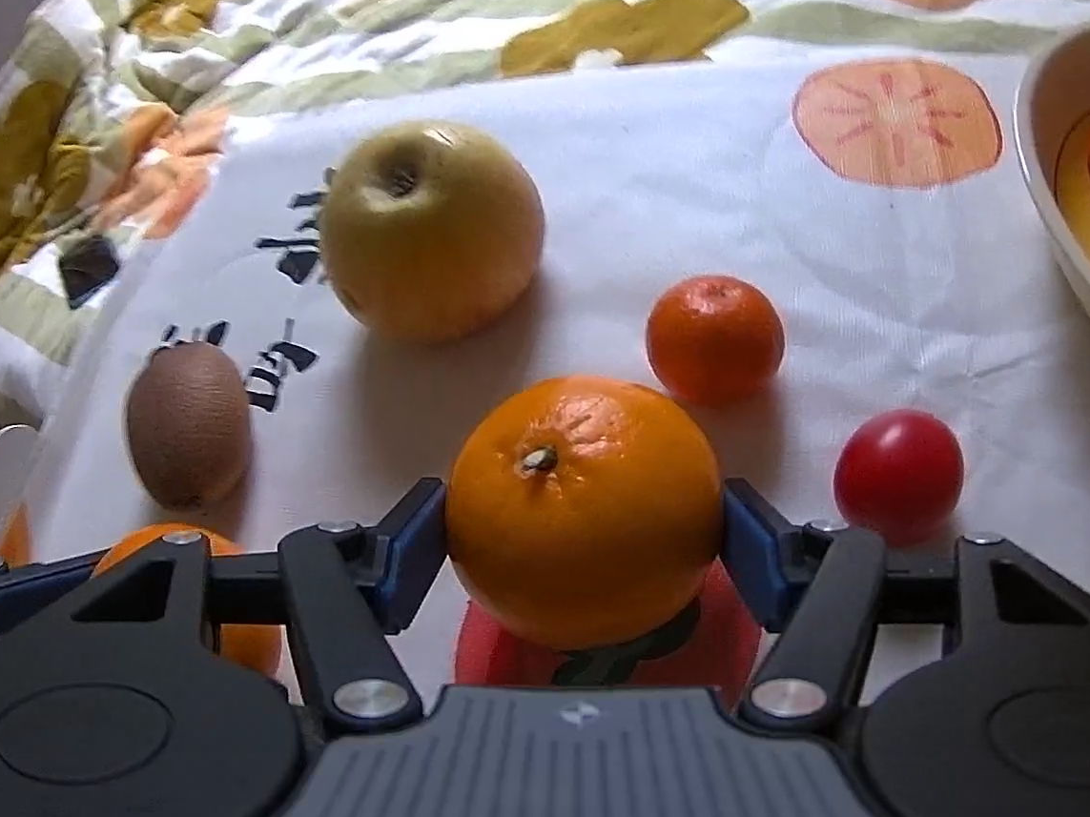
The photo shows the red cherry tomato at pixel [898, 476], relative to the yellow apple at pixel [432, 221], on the right.
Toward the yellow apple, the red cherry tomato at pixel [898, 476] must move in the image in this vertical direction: up.
